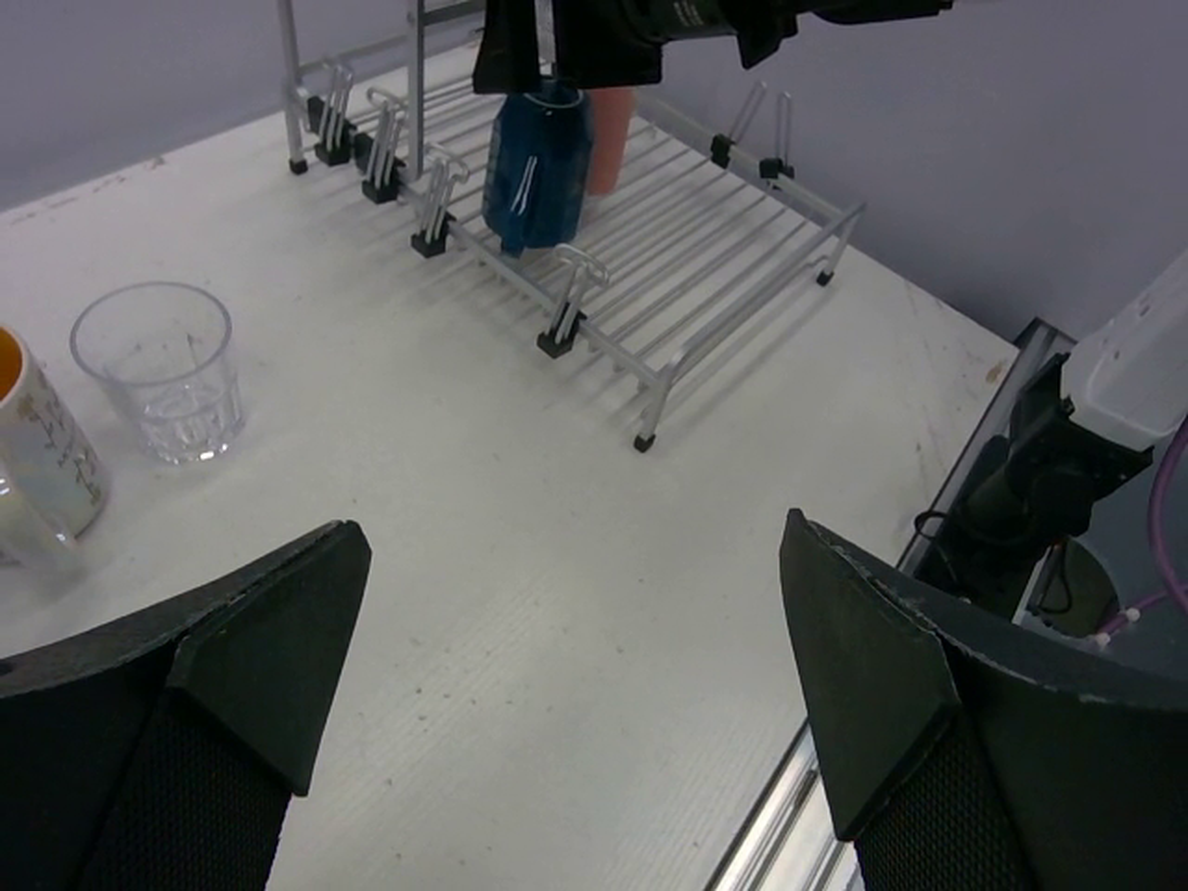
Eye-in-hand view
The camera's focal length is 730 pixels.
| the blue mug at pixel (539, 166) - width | 7 cm. |
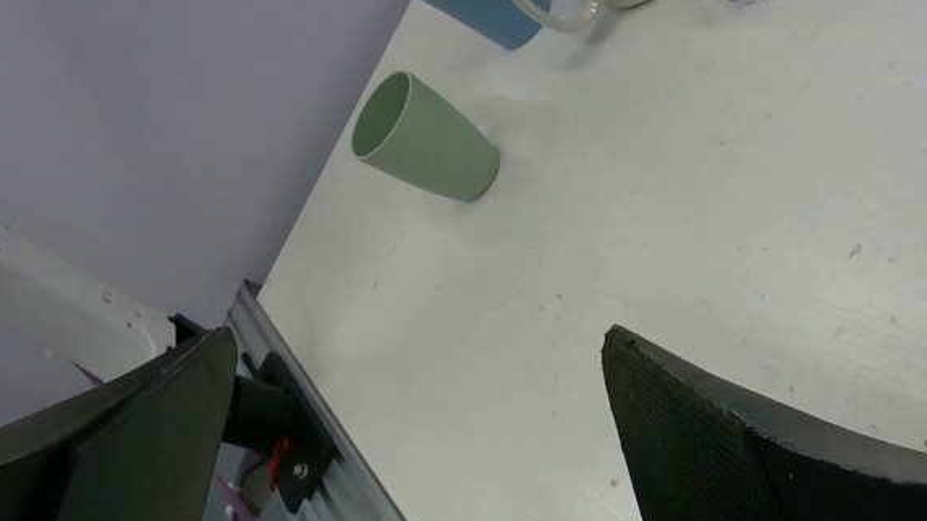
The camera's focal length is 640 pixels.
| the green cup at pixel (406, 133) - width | 6 cm. |
